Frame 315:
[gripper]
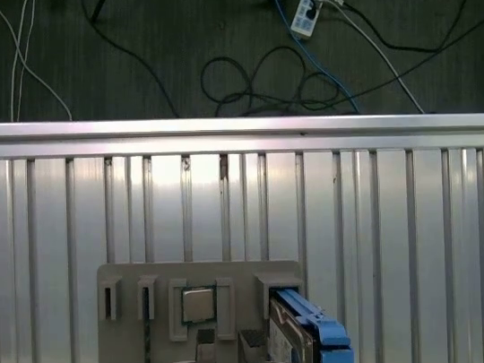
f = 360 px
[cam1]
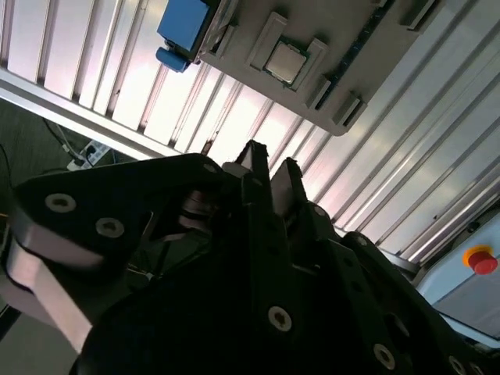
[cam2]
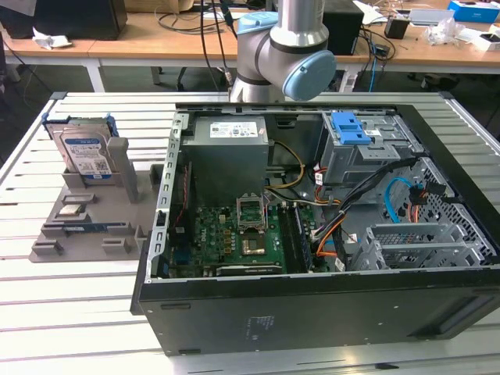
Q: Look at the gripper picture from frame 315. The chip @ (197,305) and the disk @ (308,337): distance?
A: 0.150 meters.
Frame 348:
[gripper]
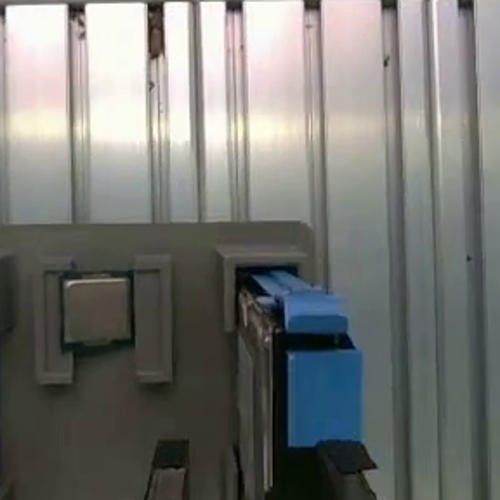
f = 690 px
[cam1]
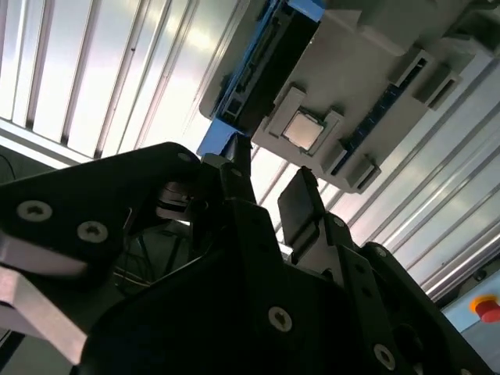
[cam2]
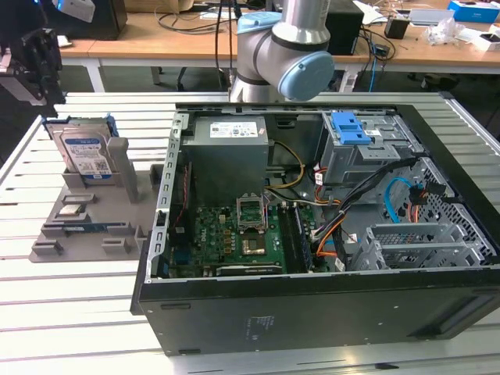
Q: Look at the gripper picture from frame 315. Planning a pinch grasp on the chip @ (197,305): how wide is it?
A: 0.034 meters.
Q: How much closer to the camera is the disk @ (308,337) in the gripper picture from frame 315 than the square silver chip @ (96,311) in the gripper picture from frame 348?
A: 0.107 meters.
